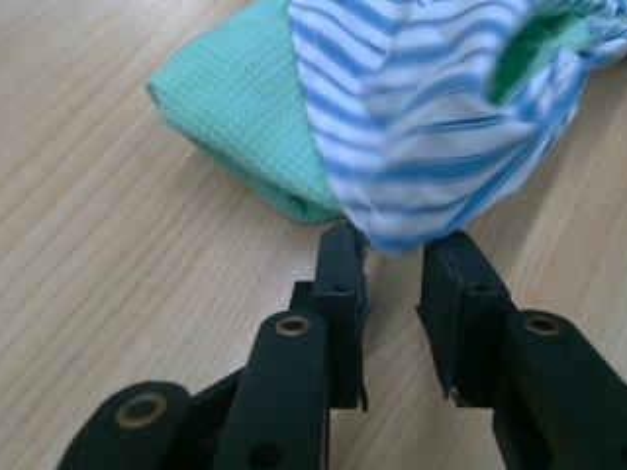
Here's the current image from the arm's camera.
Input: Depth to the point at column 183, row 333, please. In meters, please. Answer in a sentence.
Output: The camera sees the point at column 183, row 333 at a depth of 0.130 m.
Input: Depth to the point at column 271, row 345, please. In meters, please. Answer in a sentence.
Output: The camera sees the point at column 271, row 345 at a depth of 0.067 m.
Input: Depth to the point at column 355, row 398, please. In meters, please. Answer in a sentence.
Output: The camera sees the point at column 355, row 398 at a depth of 0.079 m.
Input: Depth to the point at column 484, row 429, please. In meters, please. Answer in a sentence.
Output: The camera sees the point at column 484, row 429 at a depth of 0.112 m.
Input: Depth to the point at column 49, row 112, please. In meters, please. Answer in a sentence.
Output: The camera sees the point at column 49, row 112 at a depth of 0.167 m.
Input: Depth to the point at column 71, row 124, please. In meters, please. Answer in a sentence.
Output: The camera sees the point at column 71, row 124 at a depth of 0.164 m.
